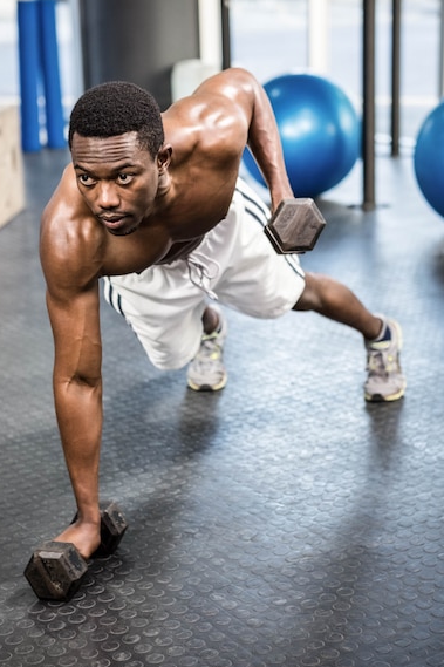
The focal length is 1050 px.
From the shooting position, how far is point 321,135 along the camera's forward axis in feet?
13.9

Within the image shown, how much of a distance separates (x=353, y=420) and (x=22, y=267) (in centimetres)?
183

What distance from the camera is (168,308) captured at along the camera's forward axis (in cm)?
213

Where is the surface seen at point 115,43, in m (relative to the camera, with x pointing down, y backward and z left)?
(-1.57, -5.65, 0.58)

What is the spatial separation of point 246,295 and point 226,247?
17cm

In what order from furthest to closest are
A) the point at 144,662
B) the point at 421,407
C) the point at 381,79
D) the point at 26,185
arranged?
the point at 381,79, the point at 26,185, the point at 421,407, the point at 144,662

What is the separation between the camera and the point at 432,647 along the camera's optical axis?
61.9 inches

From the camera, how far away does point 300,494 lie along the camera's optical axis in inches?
81.8

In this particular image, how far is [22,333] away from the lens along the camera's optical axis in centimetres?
314

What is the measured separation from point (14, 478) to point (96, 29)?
158 inches

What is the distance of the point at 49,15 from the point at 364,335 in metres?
4.06

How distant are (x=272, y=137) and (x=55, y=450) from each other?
2.90 feet

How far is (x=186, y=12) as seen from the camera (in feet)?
19.0

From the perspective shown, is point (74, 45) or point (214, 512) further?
point (74, 45)

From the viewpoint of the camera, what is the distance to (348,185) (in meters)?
5.00

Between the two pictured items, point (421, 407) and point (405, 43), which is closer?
point (421, 407)

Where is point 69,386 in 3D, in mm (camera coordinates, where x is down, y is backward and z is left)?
(88, -1739, 253)

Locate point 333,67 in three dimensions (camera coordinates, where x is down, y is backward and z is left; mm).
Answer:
(-2119, -8311, -887)

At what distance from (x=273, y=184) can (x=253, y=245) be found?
0.33 metres

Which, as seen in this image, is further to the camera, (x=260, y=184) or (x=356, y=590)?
(x=260, y=184)

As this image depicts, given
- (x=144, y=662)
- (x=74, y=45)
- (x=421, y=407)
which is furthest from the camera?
(x=74, y=45)

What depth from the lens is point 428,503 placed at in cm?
202

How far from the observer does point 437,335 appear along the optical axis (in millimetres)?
2959
